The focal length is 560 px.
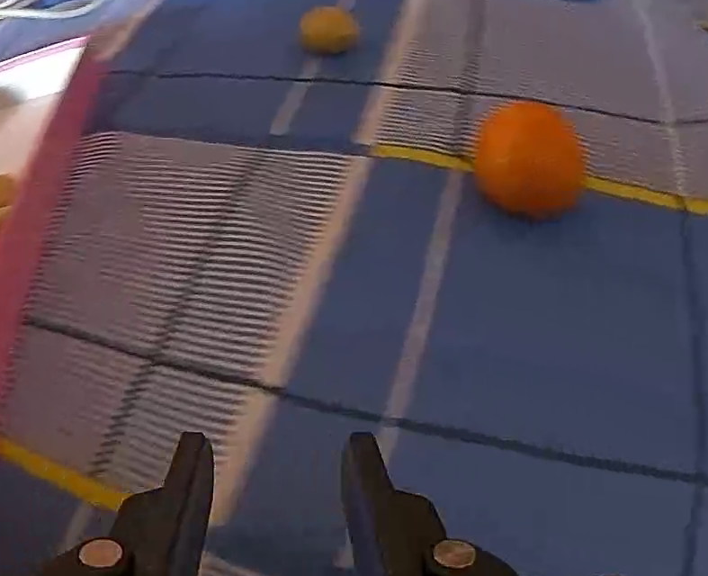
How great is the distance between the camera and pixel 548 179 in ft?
0.57

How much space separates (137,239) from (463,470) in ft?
0.48

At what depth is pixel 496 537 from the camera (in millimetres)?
129

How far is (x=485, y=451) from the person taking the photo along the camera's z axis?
0.469 ft

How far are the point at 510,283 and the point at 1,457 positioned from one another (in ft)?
0.59

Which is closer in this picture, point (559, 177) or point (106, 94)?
point (559, 177)

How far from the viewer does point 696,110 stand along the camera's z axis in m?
0.21

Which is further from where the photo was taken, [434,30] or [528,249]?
[434,30]

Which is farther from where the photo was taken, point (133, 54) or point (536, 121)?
point (133, 54)

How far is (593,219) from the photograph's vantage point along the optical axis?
188 mm

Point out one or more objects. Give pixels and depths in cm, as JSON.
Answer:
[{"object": "orange", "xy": [528, 158], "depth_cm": 17.3}, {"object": "cloth", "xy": [557, 349], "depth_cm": 16.0}]

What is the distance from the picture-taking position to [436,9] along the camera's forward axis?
0.28 m

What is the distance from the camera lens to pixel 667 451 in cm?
13.6

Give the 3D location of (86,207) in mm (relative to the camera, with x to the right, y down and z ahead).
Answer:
(-113, -35, 215)

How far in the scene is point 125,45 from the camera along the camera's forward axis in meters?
0.29

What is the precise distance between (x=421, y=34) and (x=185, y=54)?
13.0cm

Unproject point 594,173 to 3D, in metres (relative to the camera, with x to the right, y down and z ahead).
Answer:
(0.095, -0.045, 0.200)

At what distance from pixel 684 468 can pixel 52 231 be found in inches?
9.75
